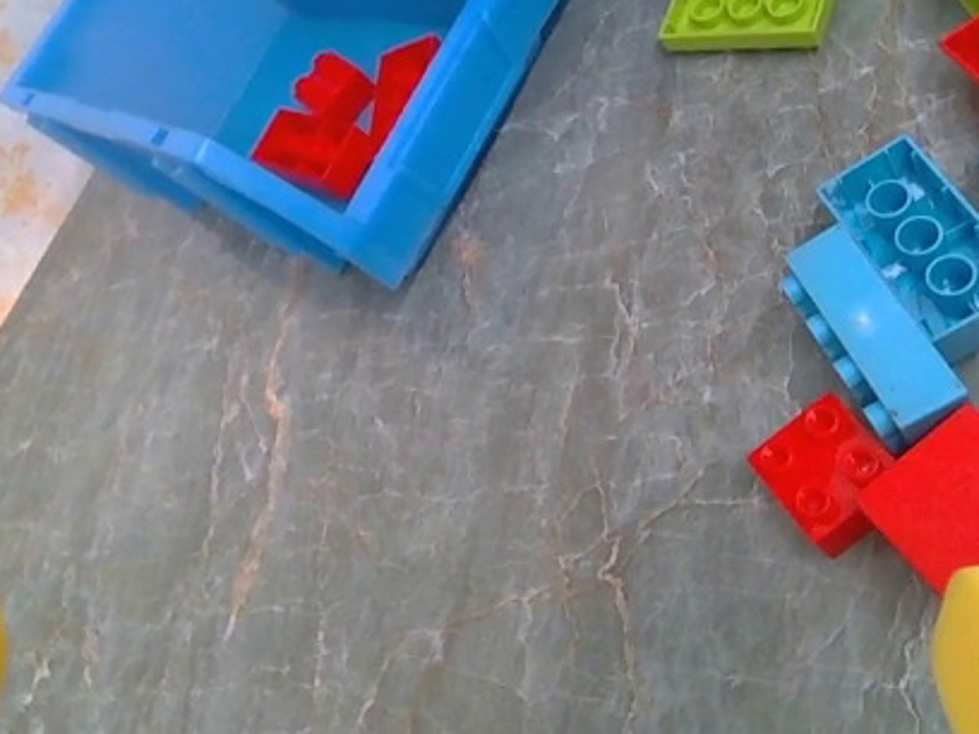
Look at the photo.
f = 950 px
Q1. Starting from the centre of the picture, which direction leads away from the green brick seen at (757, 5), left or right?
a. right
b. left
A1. b

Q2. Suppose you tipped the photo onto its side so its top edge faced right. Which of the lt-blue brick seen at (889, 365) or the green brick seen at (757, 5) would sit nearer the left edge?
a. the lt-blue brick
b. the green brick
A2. a

